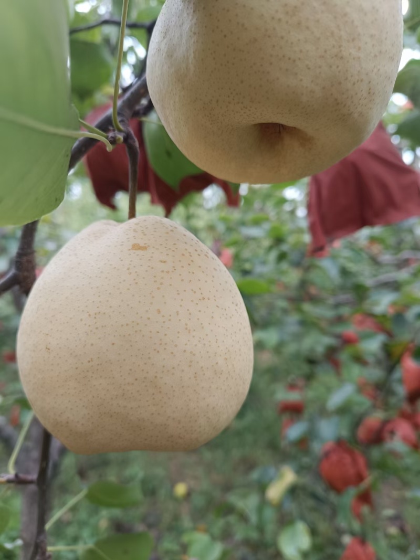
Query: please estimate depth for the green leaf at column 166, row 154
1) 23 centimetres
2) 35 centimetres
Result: 2
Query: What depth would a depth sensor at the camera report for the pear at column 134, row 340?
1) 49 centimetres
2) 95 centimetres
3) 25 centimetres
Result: 3
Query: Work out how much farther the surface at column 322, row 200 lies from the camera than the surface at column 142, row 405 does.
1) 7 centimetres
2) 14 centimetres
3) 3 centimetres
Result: 2
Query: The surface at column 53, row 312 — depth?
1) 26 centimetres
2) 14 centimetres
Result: 1
